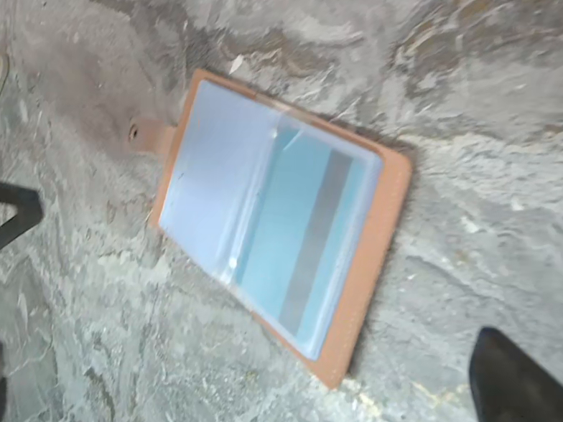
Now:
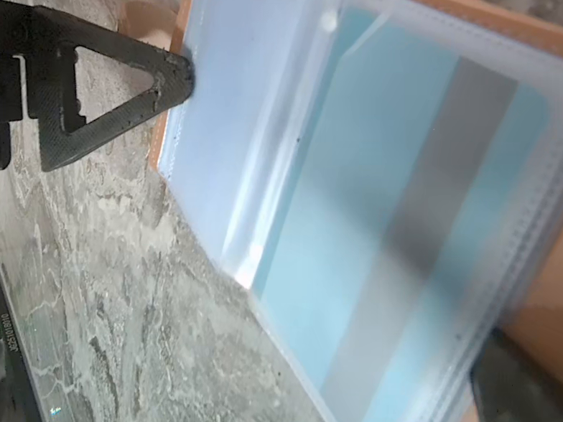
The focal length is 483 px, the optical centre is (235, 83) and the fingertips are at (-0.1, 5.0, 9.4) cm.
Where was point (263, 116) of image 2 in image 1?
[238, 185]
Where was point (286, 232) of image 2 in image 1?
[256, 242]
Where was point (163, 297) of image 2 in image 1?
[159, 314]
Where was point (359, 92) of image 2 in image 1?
[289, 167]
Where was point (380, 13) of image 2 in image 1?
[299, 130]
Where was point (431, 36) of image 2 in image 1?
[321, 140]
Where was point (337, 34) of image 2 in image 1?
[277, 140]
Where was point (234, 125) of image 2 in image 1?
[220, 192]
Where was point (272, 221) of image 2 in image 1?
[243, 240]
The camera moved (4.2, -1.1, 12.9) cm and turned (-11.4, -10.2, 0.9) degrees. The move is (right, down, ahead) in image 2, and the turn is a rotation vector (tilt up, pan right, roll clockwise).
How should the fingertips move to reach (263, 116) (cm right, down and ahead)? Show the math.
In image 1: (238, 185)
Lens distortion: small
With the camera's turn undone = (238, 185) rotated by (11.4, 10.2, -0.9) degrees = (325, 87)
Disparity in x = 325 − 263 = 62 px
Pixels from centre = 325 − 235 = 90 px
Depth = (focal length × move right − pixels from centre × move ahead) / disparity = (483 × 4.2 − 90 × 12.9) / 62 = (2028.6 − 1161) / 62 = 867.6 / 62 = 14.0 cm
Right of the camera = (x − centre x) × depth / focal length = (263 − 235) × 14.0 / 483 = 0.8 cm
Down from the camera = (y − centre y) × depth / focal length = (116 − 83) × 14.0 / 483 = 1.0 cm
From the fingertips = (right, down, depth) − fingertips = (0.8, 1.0, 14.0) − (-0.1, 5.0, 9.4) = (0.9, -4.0, 4.6) cm
Between the fingers? no
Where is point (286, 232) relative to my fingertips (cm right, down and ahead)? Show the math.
In image 1: (256, 242)
Lens distortion: small, but non-square pixels can throw off triangulation
Estimated depth ≈ 13.5 cm
Right of the camera ≈ 1.5 cm
Down from the camera ≈ 3.9 cm
From the fingertips = (right, down, depth) − fingertips = (1.5, 3.9, 13.5) − (-0.1, 5.0, 9.4) = (1.6, -1.1, 4.1) cm
Between the fingers? no
